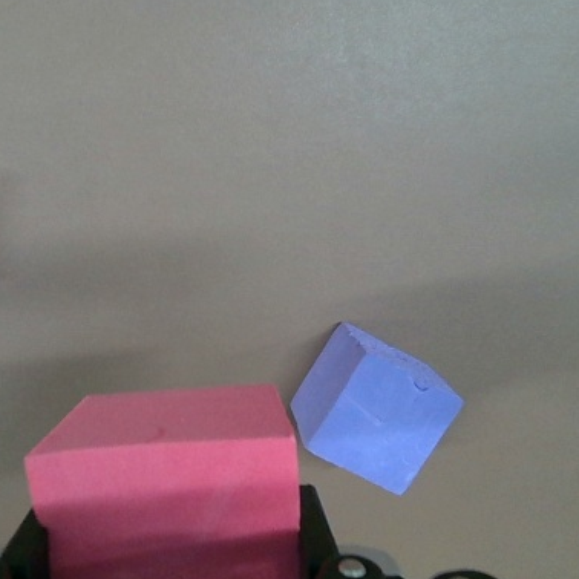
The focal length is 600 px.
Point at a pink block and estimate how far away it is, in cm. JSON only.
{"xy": [163, 489], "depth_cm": 12.9}
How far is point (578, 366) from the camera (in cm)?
35.1
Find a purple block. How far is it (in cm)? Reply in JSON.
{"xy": [374, 411], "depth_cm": 29.9}
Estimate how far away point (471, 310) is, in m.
0.343
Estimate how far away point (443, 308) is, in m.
0.343
